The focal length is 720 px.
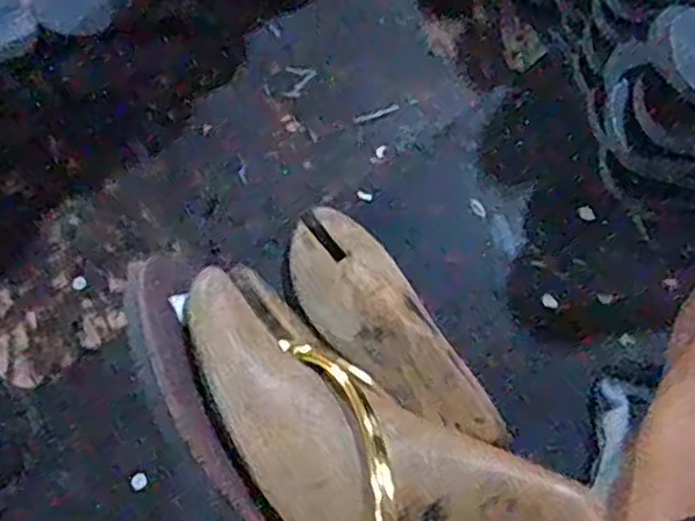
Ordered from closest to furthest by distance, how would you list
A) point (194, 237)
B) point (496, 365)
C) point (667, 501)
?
1. point (667, 501)
2. point (496, 365)
3. point (194, 237)

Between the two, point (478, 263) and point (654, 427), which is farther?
point (478, 263)

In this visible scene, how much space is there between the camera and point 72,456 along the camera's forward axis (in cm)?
56.9

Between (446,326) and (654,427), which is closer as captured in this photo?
(654,427)

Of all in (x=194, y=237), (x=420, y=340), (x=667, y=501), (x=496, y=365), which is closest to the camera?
(x=667, y=501)

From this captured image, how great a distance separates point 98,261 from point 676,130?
49.6 cm

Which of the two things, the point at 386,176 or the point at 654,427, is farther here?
the point at 386,176

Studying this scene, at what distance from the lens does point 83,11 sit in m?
0.629

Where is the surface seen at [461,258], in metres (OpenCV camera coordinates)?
(0.097, -0.001, 0.609)

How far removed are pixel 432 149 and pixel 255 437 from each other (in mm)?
439

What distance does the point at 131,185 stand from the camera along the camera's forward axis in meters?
0.653

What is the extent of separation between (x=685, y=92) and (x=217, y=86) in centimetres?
40.6

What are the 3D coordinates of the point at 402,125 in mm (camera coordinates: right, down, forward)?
(50, -123, 656)

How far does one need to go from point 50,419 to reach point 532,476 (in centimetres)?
45.0

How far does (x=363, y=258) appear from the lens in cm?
57.7

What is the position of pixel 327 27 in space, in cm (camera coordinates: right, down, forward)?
(-2.0, -22.6, 69.8)

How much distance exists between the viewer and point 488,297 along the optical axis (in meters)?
0.597

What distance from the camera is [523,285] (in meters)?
0.599

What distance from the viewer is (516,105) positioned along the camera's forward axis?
63.1 centimetres

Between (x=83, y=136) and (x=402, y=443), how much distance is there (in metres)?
0.508

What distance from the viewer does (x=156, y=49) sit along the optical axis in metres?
0.663

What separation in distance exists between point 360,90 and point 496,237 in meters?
0.193

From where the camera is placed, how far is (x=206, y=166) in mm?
660
